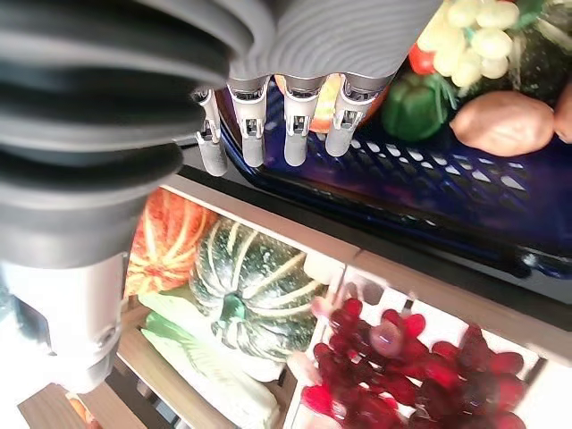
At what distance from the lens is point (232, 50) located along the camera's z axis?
0.216ft

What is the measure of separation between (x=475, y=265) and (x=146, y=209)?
0.410 m

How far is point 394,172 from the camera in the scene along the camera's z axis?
0.378 meters

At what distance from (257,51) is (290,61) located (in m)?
0.014

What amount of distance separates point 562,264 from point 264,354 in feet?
1.157

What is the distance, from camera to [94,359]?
0.216ft

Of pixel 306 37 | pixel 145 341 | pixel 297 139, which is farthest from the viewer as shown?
pixel 145 341

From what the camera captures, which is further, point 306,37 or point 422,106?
point 422,106

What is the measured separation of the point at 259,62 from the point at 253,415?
1.670 ft

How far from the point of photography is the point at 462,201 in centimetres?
33.4

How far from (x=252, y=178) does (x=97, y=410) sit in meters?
0.503

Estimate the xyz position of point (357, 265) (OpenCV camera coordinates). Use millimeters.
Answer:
(91, 42, 291)

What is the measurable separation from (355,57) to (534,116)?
1.050 feet

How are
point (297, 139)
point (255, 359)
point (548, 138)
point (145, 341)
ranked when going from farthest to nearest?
point (145, 341) → point (255, 359) → point (548, 138) → point (297, 139)

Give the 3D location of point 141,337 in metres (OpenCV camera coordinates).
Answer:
(-0.264, 0.231, 0.583)

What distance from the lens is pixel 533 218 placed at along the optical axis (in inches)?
11.61

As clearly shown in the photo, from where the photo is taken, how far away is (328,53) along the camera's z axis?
0.270ft

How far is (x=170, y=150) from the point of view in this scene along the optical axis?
64mm

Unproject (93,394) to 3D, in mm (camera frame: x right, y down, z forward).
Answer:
(-330, 319, 529)

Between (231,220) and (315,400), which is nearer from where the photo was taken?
(315,400)

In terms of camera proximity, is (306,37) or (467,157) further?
(467,157)

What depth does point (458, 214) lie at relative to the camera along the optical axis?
0.325 m

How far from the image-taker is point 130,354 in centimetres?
55.7
